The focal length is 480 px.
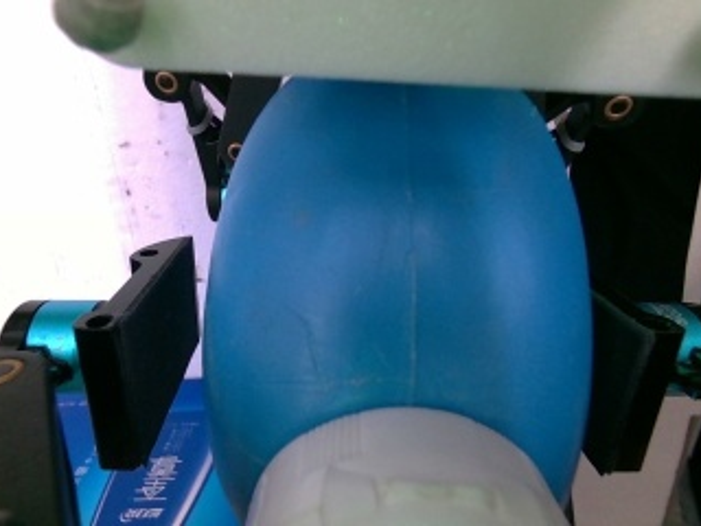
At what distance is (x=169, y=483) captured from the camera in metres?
0.259

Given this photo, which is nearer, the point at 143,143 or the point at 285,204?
the point at 285,204

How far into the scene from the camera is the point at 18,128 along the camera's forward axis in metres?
0.295

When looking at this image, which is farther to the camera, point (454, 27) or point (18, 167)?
point (18, 167)

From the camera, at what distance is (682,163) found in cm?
39.4

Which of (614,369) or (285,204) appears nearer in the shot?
(285,204)

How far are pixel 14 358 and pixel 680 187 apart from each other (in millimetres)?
462

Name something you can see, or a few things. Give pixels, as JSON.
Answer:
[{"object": "pale cap", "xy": [391, 470]}]

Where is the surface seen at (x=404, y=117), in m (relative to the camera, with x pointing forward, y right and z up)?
(0.061, 0.007, 0.018)

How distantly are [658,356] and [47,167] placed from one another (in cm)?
35.0

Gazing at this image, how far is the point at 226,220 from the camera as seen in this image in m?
0.065

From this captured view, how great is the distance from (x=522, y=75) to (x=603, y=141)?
40.0cm

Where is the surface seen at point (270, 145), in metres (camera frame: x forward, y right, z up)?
(0.064, -0.011, 0.016)

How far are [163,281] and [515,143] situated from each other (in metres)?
0.063

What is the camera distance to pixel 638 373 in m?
0.078

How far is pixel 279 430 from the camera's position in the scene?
58mm

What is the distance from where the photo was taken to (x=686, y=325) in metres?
0.085

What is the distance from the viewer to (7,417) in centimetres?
5.4
